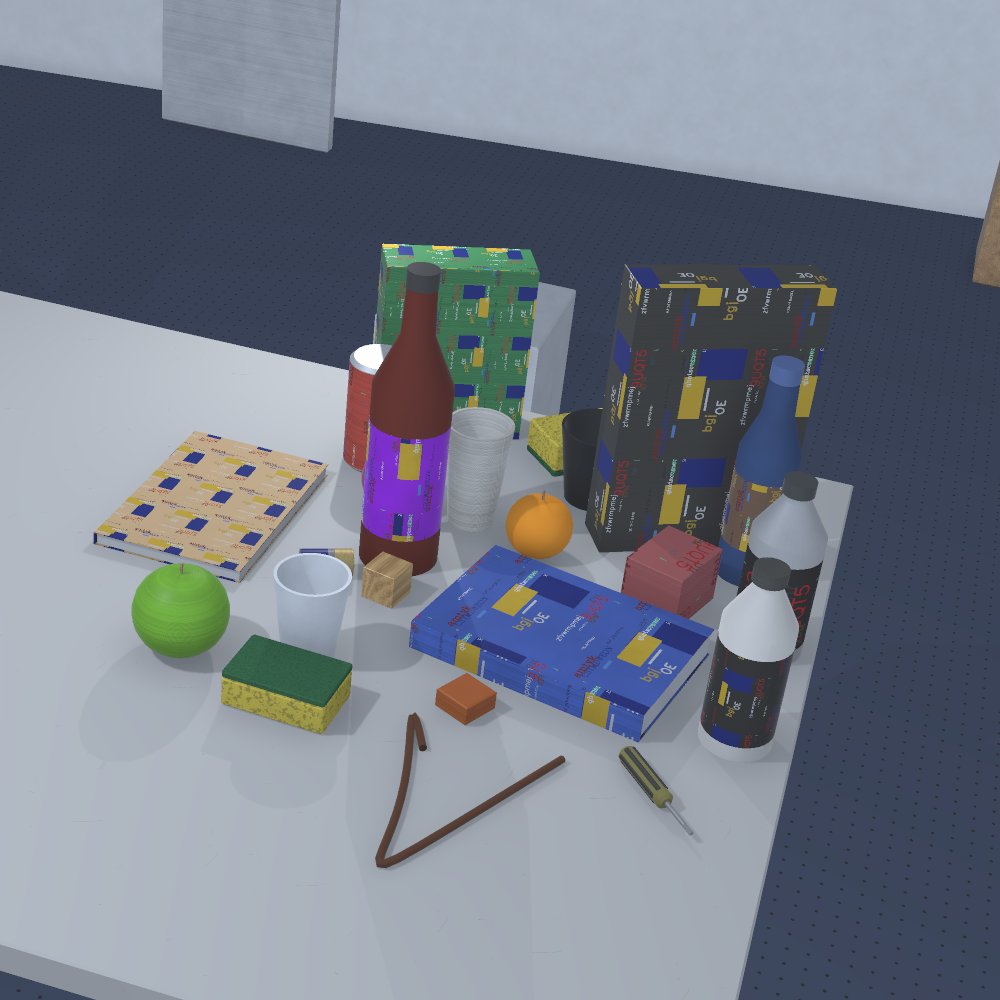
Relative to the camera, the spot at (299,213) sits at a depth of 4.54 metres.
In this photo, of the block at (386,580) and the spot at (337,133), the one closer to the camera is the block at (386,580).
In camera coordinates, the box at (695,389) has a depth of 1.68 metres.
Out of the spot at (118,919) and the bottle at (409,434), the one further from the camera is the bottle at (409,434).
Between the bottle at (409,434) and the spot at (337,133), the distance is 3.62 metres.
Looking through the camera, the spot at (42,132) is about 4.83 metres away.
